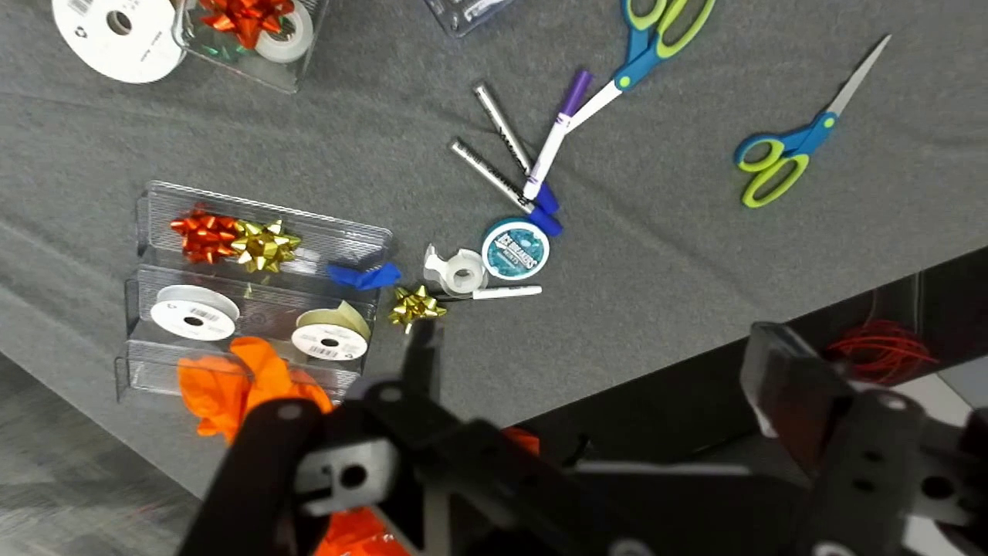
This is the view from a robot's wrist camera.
Does the mint tin fit in 100 millimeters of space side to side? Answer yes or no.
=> Yes.
Distance, the loose gold bow at (417, 306) to the white spool at (331, 340)?
=> 109 millimeters
